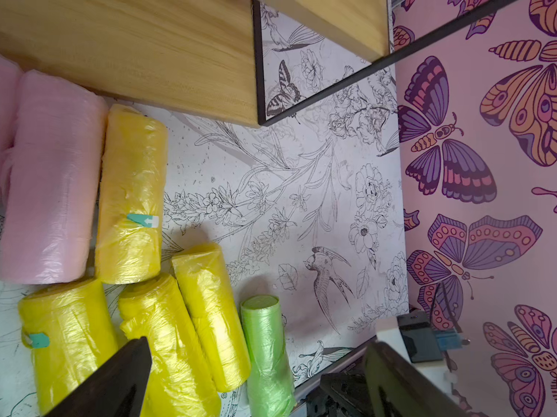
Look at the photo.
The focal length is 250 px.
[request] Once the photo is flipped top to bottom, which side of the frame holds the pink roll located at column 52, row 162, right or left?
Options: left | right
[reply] left
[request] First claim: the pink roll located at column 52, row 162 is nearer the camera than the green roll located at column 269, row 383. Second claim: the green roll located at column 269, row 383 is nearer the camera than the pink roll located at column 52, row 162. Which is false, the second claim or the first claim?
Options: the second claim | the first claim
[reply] the second claim
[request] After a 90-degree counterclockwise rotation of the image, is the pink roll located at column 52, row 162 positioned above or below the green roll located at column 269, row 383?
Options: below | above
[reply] below
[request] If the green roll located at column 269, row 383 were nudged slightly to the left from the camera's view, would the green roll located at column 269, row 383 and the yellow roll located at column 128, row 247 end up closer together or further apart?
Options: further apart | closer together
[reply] closer together
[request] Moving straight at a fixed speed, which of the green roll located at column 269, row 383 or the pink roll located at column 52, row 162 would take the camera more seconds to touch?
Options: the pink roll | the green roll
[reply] the green roll
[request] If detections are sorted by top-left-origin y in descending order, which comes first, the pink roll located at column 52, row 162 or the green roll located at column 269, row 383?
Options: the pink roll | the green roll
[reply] the green roll
